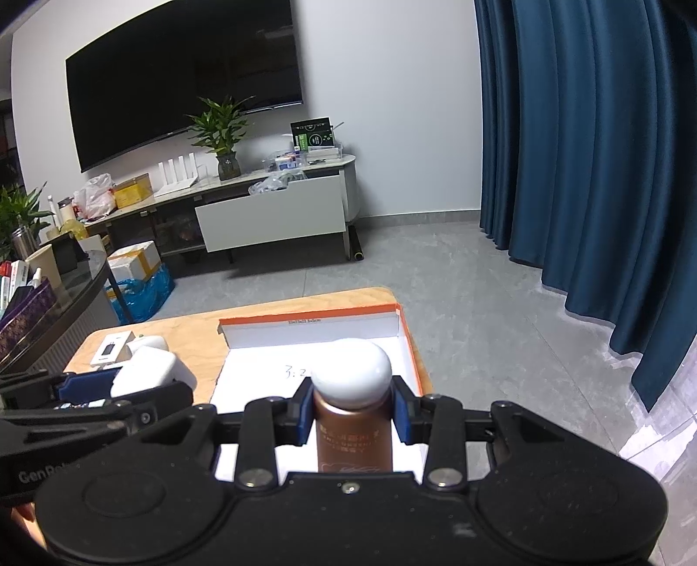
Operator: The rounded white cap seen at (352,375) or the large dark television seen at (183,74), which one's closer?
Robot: rounded white cap
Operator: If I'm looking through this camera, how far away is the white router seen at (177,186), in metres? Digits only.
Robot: 1.418
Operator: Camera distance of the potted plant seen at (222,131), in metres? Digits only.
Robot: 1.192
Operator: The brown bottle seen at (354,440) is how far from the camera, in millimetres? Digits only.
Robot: 112
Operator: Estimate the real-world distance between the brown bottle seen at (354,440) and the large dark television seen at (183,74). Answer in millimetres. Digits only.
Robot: 1816
